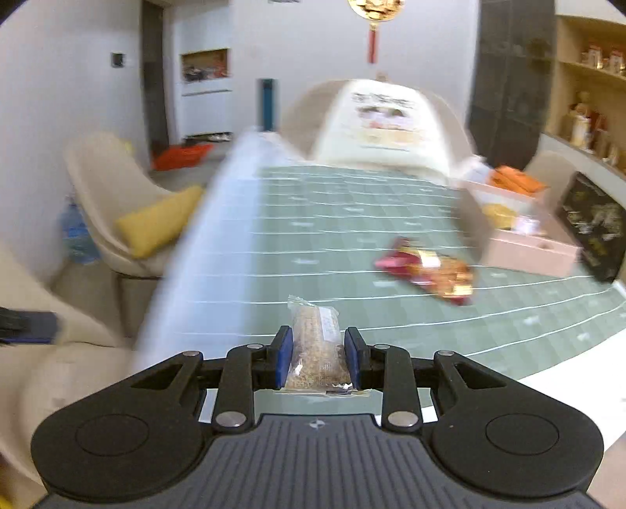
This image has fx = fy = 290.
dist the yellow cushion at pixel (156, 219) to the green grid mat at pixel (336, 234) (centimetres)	79.0
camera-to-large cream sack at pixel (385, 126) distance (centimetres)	67.4
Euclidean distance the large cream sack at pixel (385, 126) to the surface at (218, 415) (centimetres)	75.5
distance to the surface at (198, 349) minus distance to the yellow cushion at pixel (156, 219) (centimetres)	-66.0
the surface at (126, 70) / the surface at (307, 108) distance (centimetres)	258.6
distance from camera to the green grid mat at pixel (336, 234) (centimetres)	47.8
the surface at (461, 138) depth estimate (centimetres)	86.5
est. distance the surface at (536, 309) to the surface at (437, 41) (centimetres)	212.6
